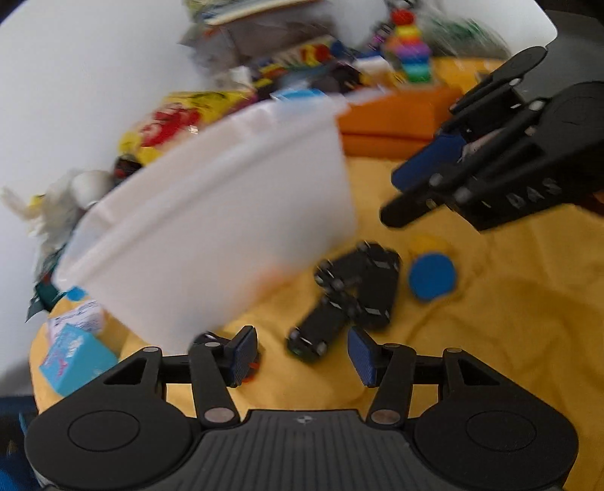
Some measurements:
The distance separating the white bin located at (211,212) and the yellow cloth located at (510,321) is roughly 21.9 centimeters.
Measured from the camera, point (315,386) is 17.4 centimeters away.
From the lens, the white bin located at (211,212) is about 18.2 centimeters away.
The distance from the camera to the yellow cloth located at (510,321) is 15.2 centimeters.
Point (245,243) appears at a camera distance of 21.1 centimeters.
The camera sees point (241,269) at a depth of 22.0 centimeters.
